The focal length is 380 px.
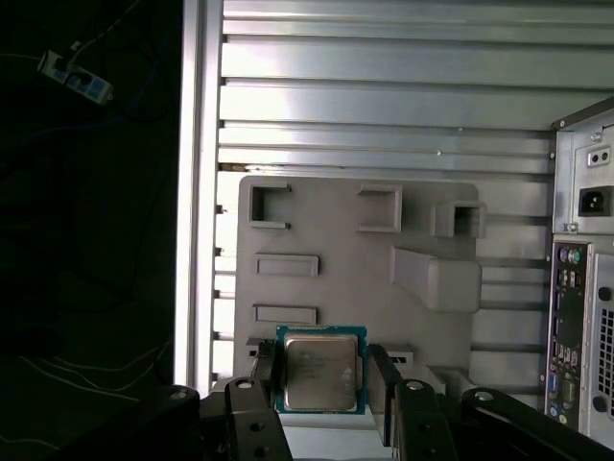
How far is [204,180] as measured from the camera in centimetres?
35.8

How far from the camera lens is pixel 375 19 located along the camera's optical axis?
13.68 inches

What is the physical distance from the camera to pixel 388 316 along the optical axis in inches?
13.71

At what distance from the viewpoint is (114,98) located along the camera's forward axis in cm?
119.5

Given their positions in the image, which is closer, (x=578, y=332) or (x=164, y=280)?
(x=578, y=332)

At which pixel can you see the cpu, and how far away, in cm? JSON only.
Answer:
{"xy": [320, 376], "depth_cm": 15.5}

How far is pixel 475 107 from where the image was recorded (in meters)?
0.347

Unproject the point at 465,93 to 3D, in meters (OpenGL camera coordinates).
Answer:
(0.148, 0.132, -0.347)

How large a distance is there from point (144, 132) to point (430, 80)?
1.071 m

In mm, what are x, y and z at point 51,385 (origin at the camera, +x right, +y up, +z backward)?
(-833, -485, -1234)

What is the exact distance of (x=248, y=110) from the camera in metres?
0.353

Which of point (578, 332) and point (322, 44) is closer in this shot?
point (578, 332)

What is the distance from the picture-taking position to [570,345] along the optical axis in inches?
12.19

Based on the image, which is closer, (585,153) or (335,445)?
(585,153)

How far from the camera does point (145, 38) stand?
46.92 inches

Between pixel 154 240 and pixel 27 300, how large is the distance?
0.471m

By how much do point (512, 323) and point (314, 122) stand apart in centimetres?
26.3

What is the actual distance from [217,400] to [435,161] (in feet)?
0.999
